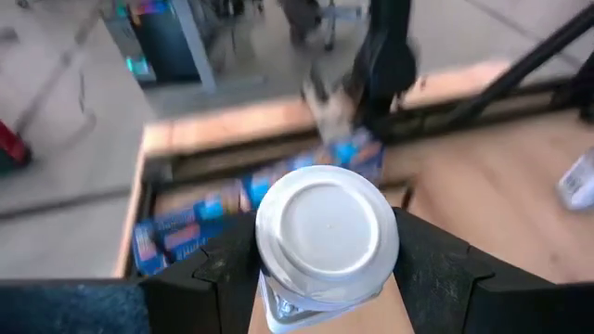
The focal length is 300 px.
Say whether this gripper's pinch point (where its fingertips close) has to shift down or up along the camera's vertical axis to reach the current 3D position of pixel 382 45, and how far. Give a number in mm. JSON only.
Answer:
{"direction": "up", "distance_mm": 170}

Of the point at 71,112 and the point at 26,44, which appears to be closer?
the point at 71,112

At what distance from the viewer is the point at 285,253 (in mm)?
83

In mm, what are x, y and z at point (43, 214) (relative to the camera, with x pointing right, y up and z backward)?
(-1313, -233, -1526)

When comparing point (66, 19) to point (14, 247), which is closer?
point (14, 247)

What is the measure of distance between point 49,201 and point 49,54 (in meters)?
2.085

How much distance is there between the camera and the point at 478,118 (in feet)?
1.673

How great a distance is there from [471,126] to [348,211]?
513 mm

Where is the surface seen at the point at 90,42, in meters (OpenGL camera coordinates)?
(-2.067, 1.263, -2.948)

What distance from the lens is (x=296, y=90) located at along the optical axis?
203.4 centimetres

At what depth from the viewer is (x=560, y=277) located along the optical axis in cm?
33.8

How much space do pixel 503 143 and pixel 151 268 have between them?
54.4cm

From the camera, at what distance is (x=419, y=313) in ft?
0.259

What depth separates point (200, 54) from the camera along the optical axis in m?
1.913

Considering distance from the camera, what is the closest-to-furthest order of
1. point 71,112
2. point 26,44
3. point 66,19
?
point 71,112, point 26,44, point 66,19

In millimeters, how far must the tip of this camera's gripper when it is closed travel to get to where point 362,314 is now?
228

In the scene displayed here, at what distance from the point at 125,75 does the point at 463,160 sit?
2.662 meters

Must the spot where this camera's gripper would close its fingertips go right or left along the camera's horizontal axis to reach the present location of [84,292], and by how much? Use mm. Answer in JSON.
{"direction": "left", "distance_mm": 35}

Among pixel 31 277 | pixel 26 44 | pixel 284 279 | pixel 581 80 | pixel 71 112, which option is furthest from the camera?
pixel 26 44

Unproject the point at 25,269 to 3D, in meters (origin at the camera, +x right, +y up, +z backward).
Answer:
(-1.213, -0.444, -1.320)

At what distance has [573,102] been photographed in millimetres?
518

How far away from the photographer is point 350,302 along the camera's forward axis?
83mm

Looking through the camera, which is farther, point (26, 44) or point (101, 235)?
point (26, 44)

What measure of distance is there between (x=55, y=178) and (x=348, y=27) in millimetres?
2393

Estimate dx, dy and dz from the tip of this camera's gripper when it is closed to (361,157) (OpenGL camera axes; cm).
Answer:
(7.6, 3.6, -30.6)

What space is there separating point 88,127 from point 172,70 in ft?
2.220

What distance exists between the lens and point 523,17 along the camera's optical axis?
2348 millimetres
